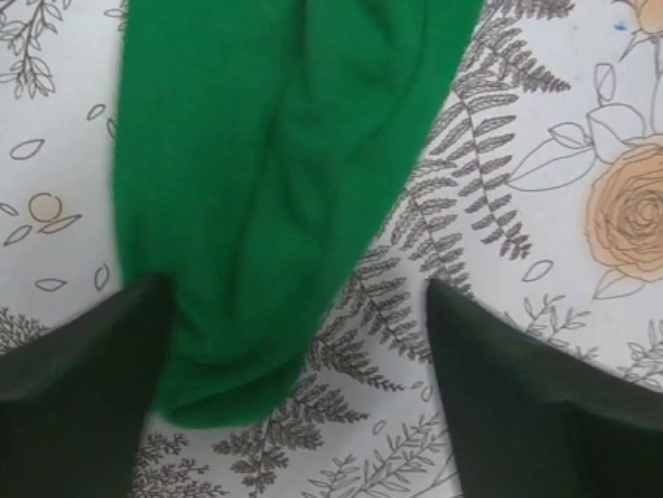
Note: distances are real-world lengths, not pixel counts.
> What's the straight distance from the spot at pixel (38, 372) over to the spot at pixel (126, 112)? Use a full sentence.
From the spot at pixel (38, 372) to the spot at pixel (126, 112) it is 0.069 meters.
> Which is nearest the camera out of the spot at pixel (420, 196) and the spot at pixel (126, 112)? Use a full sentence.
The nearer to the camera, of the spot at pixel (420, 196) and the spot at pixel (126, 112), is the spot at pixel (126, 112).
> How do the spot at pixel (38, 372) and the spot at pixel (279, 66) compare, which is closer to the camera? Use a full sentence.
Out of the spot at pixel (38, 372) and the spot at pixel (279, 66), closest to the camera is the spot at pixel (38, 372).
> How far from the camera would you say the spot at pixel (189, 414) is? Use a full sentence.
In this image, the depth of the spot at pixel (189, 414) is roughly 0.160 meters.
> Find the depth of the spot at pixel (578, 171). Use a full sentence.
The spot at pixel (578, 171) is at a depth of 0.165 meters.
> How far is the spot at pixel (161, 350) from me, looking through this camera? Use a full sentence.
The range from the camera to the spot at pixel (161, 350) is 0.145 meters.
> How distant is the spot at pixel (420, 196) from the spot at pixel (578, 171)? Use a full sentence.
The spot at pixel (578, 171) and the spot at pixel (420, 196) are 0.044 meters apart.
